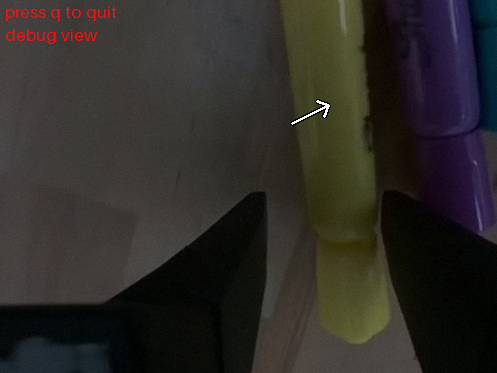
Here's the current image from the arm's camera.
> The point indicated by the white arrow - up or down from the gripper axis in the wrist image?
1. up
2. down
1. up
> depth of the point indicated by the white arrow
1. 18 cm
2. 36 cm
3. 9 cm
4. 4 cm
3. 9 cm
